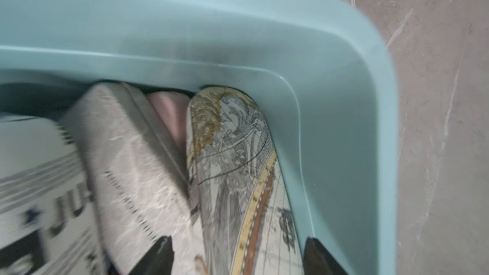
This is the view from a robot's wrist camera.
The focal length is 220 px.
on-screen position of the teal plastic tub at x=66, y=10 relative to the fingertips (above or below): Above.
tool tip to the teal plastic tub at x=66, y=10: 10.3 centimetres.
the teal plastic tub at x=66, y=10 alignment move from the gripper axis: 5.4 centimetres left and 8.7 centimetres up.
